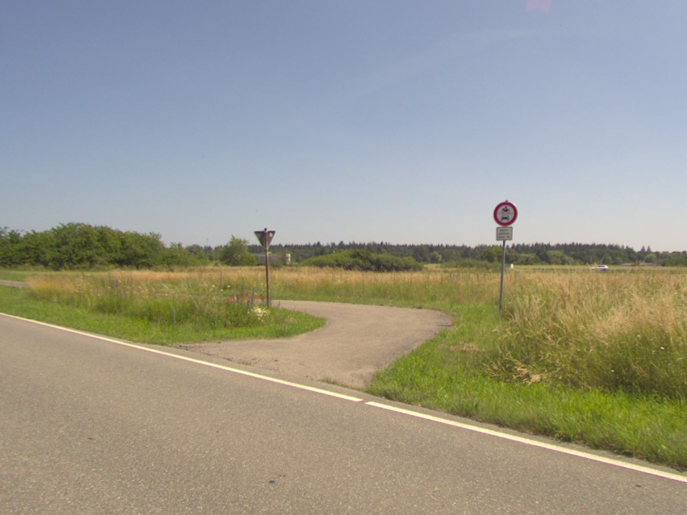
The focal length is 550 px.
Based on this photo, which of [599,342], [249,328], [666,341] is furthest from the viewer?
[249,328]

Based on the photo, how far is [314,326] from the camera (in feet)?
44.0

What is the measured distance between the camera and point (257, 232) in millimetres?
14339

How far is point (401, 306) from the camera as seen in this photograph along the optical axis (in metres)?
18.3

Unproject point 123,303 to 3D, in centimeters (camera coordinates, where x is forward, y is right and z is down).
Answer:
(1641, -617, 126)

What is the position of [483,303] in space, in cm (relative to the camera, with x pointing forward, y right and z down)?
(1770, 459, 146)

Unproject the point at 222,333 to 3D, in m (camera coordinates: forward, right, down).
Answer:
(12.68, -2.65, 1.64)

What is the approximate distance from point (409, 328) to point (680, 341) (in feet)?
22.8

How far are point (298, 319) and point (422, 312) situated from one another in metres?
4.10

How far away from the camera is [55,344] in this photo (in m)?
11.0

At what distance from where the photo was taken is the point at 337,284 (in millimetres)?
25786

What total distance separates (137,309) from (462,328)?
865 centimetres

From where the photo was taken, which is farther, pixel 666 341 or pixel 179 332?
pixel 179 332

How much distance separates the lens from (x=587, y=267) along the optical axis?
46.5 feet

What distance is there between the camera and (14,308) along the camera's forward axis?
18788 millimetres

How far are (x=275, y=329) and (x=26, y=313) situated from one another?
8580 mm

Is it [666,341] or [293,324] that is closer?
[666,341]

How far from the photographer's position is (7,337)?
1179 centimetres

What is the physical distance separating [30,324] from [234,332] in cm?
545

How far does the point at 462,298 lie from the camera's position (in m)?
18.3

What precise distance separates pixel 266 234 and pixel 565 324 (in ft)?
27.6

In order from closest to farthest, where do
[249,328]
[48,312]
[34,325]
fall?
[249,328], [34,325], [48,312]
